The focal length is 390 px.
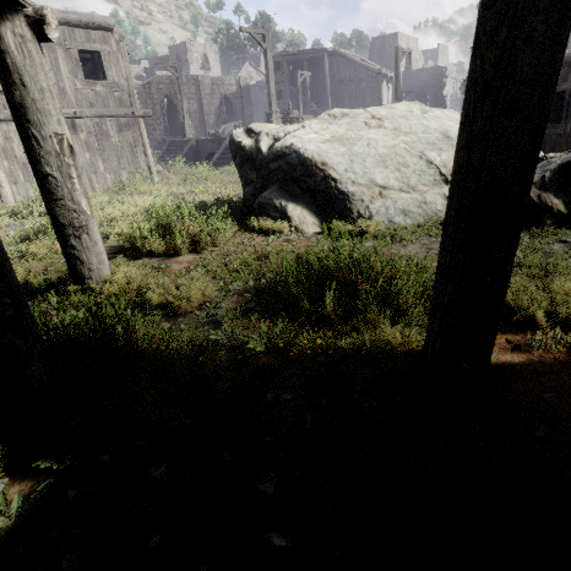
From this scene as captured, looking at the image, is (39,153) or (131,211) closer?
(39,153)

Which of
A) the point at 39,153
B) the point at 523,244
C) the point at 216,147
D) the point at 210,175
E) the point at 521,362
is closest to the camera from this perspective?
the point at 521,362

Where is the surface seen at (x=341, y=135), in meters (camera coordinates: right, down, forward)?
(1.11, -2.96, 7.50)

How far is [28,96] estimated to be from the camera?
395 cm

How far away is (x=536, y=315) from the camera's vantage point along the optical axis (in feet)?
10.6

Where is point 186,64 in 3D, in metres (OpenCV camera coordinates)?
(-16.02, -36.31, 64.12)

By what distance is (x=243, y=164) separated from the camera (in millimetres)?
8321

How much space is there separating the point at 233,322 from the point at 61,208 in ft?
7.79

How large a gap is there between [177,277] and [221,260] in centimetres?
97

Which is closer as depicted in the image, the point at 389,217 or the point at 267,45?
the point at 389,217

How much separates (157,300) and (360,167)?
14.9 ft

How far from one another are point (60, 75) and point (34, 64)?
11.3 m

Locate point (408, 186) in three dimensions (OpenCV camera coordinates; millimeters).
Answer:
(2301, -1836, 7032)

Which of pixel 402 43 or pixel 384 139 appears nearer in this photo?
pixel 384 139

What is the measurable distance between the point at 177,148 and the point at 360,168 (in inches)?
847

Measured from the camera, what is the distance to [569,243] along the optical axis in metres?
5.26

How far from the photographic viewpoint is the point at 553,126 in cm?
1107

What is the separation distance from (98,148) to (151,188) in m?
2.55

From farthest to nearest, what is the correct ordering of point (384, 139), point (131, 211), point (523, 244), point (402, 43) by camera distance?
point (402, 43) → point (131, 211) → point (384, 139) → point (523, 244)

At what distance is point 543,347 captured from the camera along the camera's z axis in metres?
2.94

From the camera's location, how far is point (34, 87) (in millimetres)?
3966

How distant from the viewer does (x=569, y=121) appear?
10.3 metres

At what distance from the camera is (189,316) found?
4.17 meters
